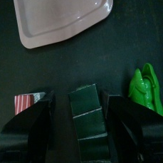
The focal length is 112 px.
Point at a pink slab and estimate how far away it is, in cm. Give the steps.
Position in the image: (60, 16)
Edge pixels: (16, 20), (102, 20)
Apparent size = 102 − 16 = 86 px
Actual size ≈ 13.8 cm
Depth = focal length × actual size ÷ apparent size = 112 × 13.8 ÷ 86 = 18.0 cm
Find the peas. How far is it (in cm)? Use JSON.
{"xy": [147, 87], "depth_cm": 13.9}
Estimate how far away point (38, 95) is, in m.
0.159
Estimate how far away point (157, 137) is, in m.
0.071
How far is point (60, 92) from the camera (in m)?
0.177
